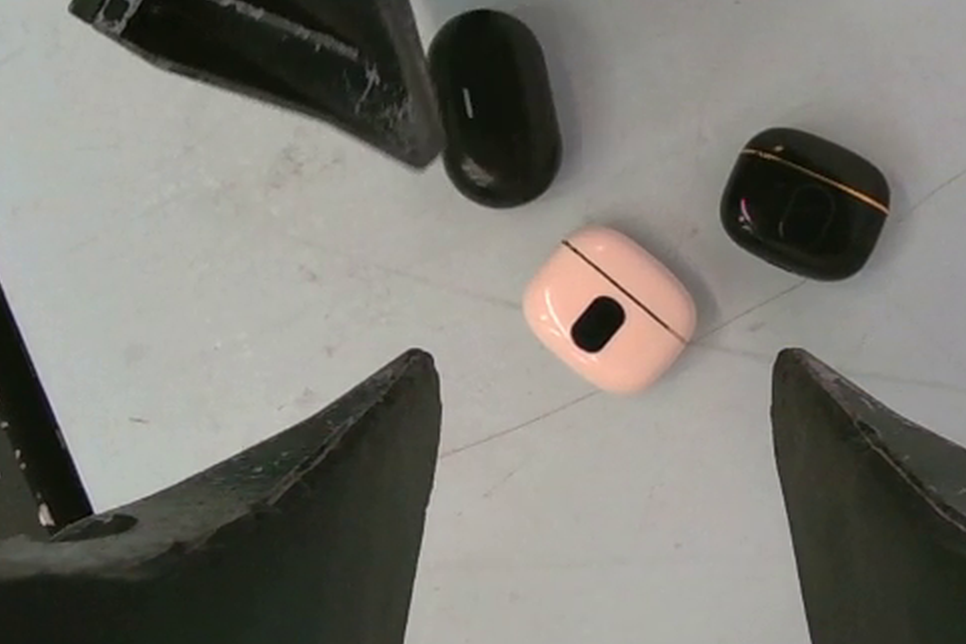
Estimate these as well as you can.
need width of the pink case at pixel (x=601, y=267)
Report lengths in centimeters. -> It measures about 5.1 centimeters.
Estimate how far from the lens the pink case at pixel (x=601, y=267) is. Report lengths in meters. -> About 0.276 meters.
